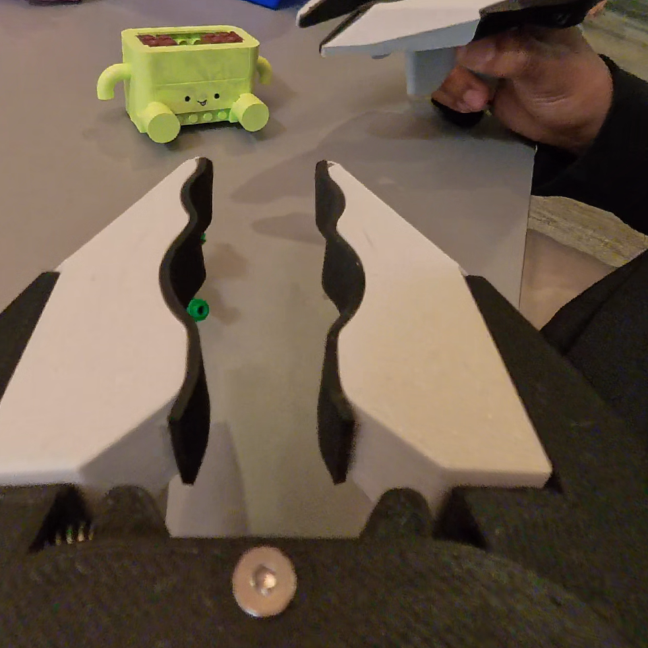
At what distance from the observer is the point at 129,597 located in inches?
2.10

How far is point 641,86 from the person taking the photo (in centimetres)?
30.2

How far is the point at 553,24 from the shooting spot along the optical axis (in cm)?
21.6

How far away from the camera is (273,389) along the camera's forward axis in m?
0.199

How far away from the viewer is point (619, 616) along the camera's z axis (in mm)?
61

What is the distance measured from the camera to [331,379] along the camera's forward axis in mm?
82
